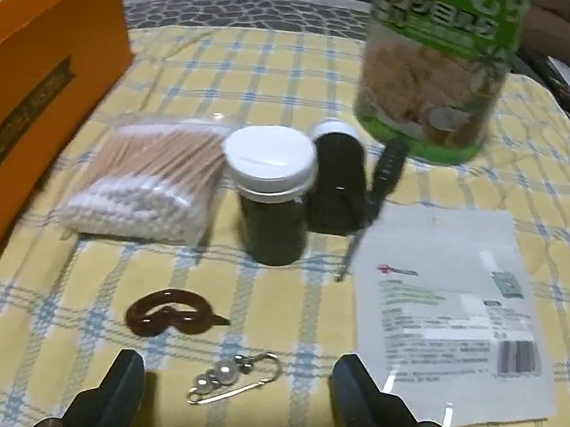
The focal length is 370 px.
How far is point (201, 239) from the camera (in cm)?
17.1
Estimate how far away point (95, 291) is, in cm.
15.5
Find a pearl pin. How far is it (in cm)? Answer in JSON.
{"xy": [237, 378], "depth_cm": 13.4}
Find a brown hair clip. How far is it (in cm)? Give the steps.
Pixel: (171, 313)
Endpoints: (125, 314), (213, 310)
Size in the image = sqrt((213 - 125)**2 + (314 - 310)**2) = 88 px
Physical size ~ 3.7 cm
Distance = focal length * physical size / size in the image = 370 * 3.7 / 88 = 15.6 cm
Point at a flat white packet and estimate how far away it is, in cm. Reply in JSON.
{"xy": [453, 312], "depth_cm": 13.4}
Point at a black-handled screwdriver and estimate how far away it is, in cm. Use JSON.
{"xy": [377, 187], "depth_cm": 18.0}
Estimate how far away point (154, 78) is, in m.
0.26
